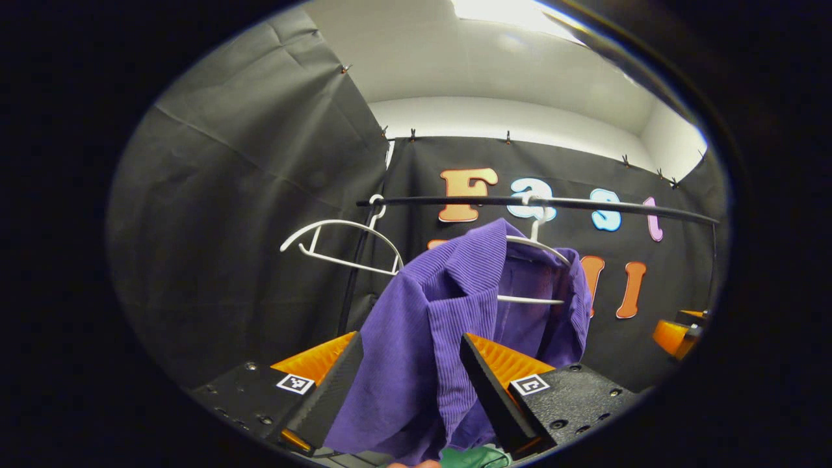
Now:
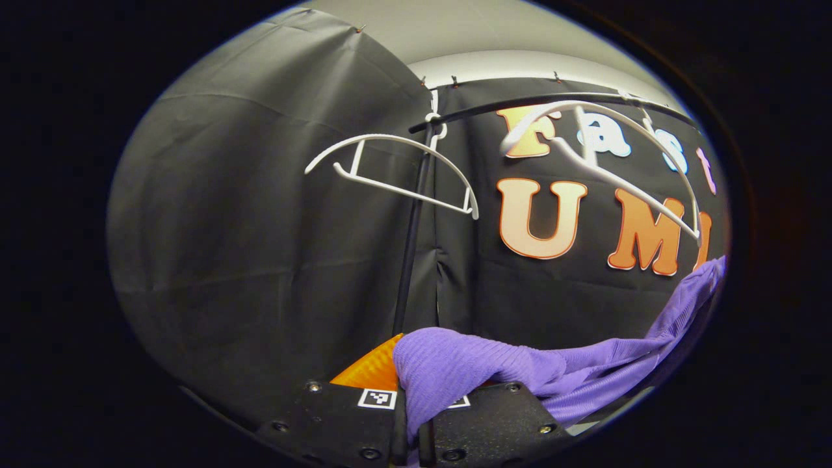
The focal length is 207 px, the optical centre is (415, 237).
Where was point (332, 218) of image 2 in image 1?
[286, 264]
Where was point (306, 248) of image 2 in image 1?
[264, 288]
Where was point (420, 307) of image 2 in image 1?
hidden
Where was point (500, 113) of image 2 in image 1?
[443, 175]
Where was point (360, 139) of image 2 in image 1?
[318, 225]
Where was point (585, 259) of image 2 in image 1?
hidden
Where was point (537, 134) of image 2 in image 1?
[470, 200]
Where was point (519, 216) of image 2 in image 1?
hidden
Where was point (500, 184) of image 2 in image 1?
[430, 244]
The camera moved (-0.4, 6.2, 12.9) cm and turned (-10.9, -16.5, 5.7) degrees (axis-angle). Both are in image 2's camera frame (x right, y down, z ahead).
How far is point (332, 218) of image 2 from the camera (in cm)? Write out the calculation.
Match in image 1: (286, 264)
Lens distortion: too large to triangulate
Estimated depth ≈ 46.9 cm
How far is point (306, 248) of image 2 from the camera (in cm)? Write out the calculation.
Match in image 1: (264, 288)
Lens distortion: too large to triangulate
Estimated depth ≈ 41.1 cm
